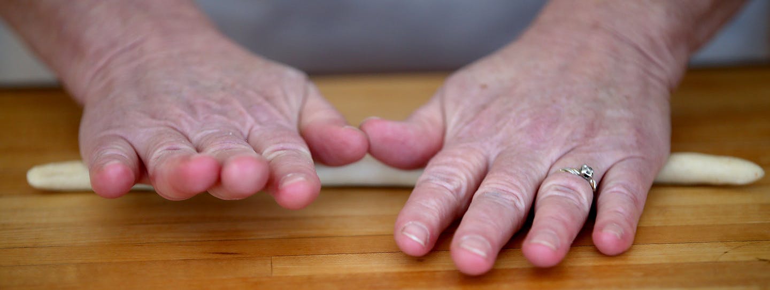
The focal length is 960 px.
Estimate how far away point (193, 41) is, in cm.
45.5
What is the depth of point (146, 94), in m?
0.419
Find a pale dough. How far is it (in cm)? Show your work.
Pixel: (383, 174)
Edges: (27, 179), (760, 169)
Apparent size = sqrt((760 - 27)**2 + (179 - 169)**2) = 733 px
Real size ~ 32.0 cm
Depth = focal length * real size / apparent size = 960 * 32.0 / 733 = 41.9 cm
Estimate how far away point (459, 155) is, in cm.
40.4
